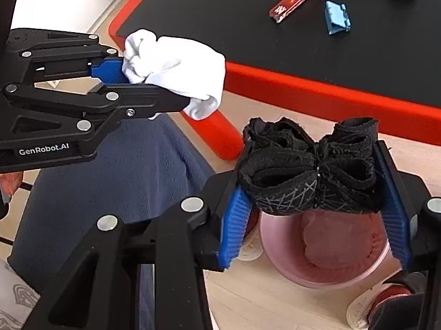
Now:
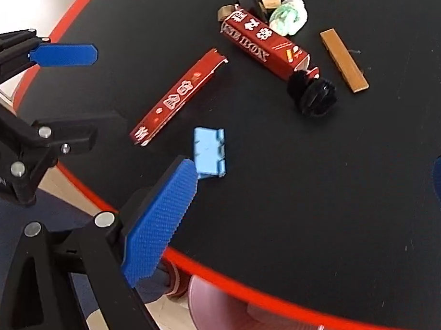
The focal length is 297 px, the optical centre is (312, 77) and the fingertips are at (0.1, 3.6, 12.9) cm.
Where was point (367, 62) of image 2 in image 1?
out of view
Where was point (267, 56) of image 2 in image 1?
out of view
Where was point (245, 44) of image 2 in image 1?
out of view
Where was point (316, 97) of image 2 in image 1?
out of view
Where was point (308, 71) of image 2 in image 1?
out of view
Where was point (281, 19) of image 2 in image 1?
out of view
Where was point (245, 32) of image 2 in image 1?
out of view
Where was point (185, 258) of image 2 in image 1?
[324, 84]
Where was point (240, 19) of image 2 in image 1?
out of view
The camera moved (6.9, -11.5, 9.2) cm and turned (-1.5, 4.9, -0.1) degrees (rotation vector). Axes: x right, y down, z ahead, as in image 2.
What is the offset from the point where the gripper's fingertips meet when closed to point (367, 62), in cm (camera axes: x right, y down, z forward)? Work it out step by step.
In image 1: out of view, so can't triangulate
Depth ~ 22.0 cm
Right of the camera = (x - centre x) * depth / focal length = (367 - 312) * 22.0 / 297 = 4.1 cm
Down from the camera = (y - centre y) * depth / focal length = (62 - 77) * 22.0 / 297 = -1.1 cm
Offset = (right, down, depth) - fingertips = (4.1, -1.1, 22.0) - (0.1, 3.6, 12.9) = (4.0, -4.7, 9.1) cm
Between the fingers? no
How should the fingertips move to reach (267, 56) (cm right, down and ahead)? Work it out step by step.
In image 1: out of view, so can't triangulate
Depth ~ 21.7 cm
Right of the camera = (x - centre x) * depth / focal length = (267 - 312) * 21.7 / 297 = -3.3 cm
Down from the camera = (y - centre y) * depth / focal length = (56 - 77) * 21.7 / 297 = -1.5 cm
Offset = (right, down, depth) - fingertips = (-3.3, -1.5, 21.7) - (0.1, 3.6, 12.9) = (-3.4, -5.1, 8.8) cm
Between the fingers? no
